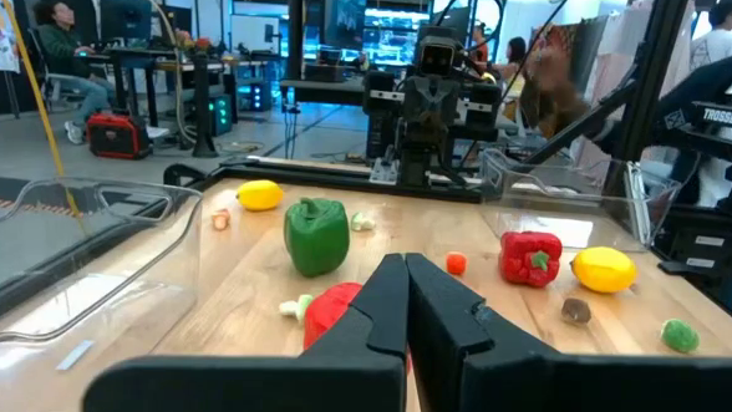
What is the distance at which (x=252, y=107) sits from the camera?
507.0cm

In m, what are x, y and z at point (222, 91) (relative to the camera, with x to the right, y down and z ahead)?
(-1.609, -1.281, 4.504)

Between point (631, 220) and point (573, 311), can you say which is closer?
point (573, 311)

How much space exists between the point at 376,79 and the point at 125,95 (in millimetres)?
4358

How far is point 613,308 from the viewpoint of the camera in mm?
447

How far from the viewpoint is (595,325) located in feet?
1.358

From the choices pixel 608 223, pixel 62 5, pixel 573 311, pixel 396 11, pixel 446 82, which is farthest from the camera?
pixel 62 5

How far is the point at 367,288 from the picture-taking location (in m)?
0.084

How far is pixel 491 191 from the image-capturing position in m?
0.671

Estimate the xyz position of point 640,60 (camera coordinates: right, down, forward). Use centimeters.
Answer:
(44.9, -23.8, 65.6)

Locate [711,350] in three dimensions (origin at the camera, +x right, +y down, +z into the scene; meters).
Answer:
(0.337, 0.141, 0.388)

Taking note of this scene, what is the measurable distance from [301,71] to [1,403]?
1.230 metres

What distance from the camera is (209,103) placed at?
13.881 ft

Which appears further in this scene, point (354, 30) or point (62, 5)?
point (62, 5)

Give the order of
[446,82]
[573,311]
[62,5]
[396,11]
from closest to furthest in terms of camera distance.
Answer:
[573,311]
[446,82]
[396,11]
[62,5]

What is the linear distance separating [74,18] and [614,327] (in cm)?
568.9

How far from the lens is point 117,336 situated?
0.345 meters

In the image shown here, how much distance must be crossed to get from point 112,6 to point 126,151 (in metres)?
1.286

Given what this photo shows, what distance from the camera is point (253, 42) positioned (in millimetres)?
4928

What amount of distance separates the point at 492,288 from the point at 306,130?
13.532 feet

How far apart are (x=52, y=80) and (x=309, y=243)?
525.8cm

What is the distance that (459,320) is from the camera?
2.73 inches

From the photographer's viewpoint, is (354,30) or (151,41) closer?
(354,30)
